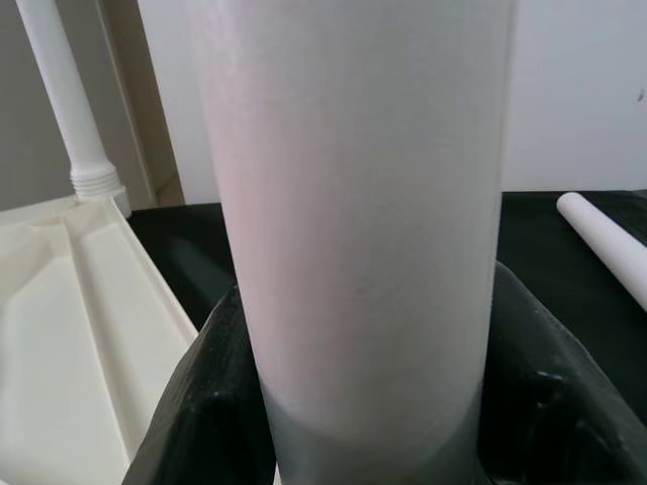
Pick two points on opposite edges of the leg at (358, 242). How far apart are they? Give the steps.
True span ~ 3.7 cm
Edge pixels: (229, 242), (496, 242)
Span in the image = 496 - 229 = 267 px
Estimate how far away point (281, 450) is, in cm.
6.3
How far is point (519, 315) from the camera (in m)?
0.062
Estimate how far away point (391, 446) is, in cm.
5.6
